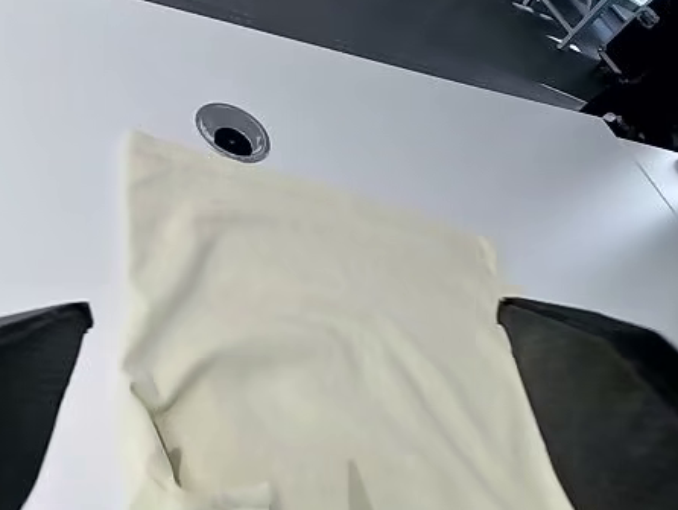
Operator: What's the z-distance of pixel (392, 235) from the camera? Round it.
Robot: 40 cm
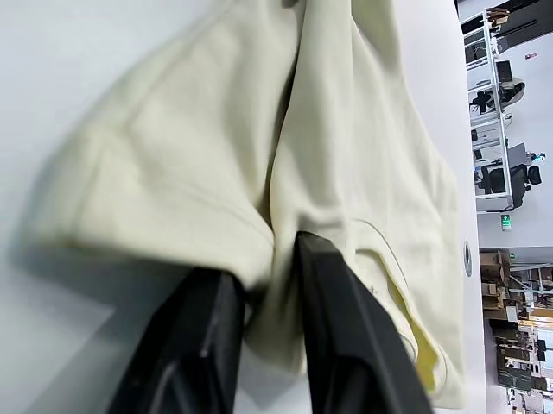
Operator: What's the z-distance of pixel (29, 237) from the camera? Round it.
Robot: 6 cm
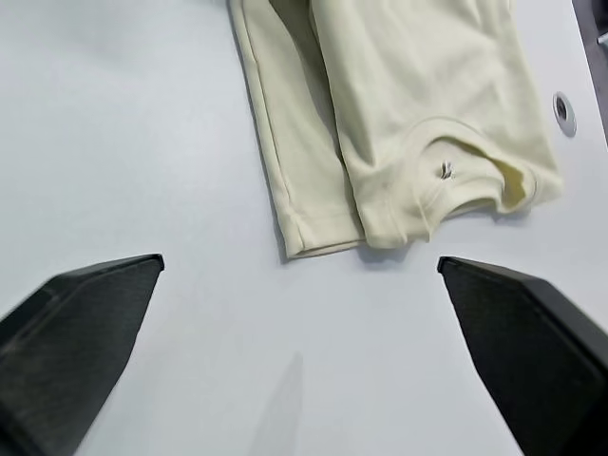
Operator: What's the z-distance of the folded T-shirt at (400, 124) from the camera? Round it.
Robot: 20 cm
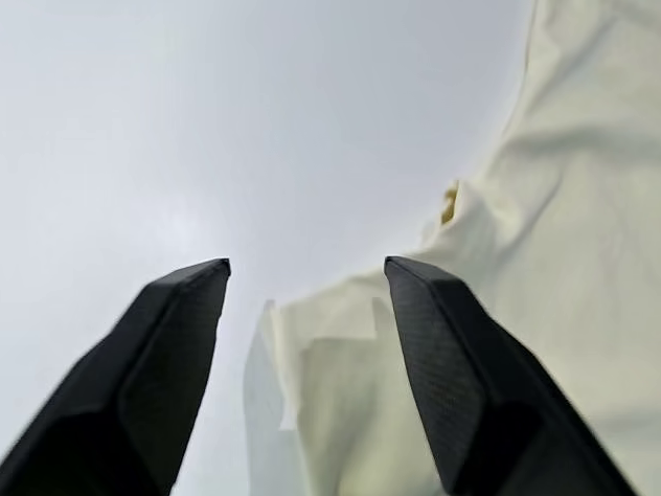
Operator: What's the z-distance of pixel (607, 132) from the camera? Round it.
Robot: 20 cm
